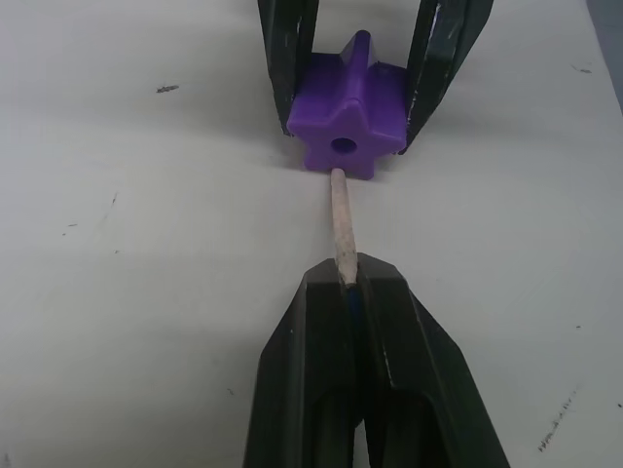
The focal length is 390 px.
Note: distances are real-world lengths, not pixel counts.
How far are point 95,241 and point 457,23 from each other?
114 millimetres

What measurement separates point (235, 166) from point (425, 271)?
67 mm

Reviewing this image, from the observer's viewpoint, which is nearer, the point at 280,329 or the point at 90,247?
the point at 280,329

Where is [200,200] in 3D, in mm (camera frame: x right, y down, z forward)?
(-34, -10, 117)

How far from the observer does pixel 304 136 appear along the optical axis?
108 mm

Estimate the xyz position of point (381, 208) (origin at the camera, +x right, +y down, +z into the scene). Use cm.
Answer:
(2.1, -0.8, 11.9)

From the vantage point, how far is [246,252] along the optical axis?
0.109 m

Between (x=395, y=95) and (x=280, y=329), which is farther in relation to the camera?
(x=395, y=95)

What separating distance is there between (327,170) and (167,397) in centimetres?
7.7

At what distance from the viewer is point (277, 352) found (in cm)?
6.5

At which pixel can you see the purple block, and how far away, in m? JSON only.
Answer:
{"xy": [348, 118], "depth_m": 0.099}

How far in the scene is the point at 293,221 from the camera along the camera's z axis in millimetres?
114

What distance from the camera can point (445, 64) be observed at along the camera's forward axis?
0.099 meters

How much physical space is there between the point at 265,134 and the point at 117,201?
0.052 meters

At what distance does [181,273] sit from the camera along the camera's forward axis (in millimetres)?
105

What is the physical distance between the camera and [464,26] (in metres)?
0.095

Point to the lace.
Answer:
(341, 225)

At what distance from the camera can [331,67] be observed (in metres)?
0.113

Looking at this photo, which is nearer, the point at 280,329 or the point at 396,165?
the point at 280,329
